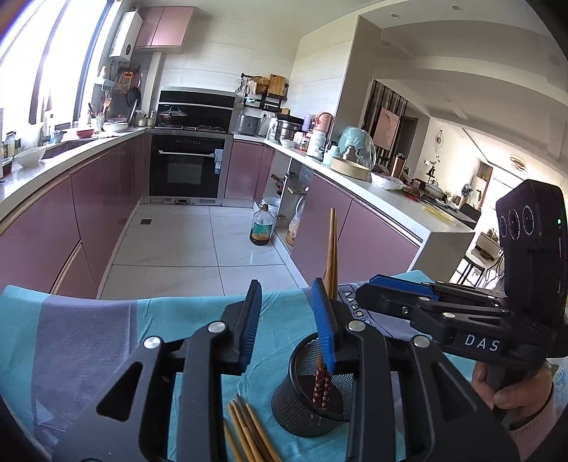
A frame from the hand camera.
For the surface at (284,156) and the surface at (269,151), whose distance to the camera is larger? the surface at (269,151)
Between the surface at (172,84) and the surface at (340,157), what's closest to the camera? the surface at (340,157)
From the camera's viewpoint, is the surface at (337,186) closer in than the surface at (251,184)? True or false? true
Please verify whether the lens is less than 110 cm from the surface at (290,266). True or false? false
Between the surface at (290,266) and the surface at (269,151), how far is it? roughly 113 cm
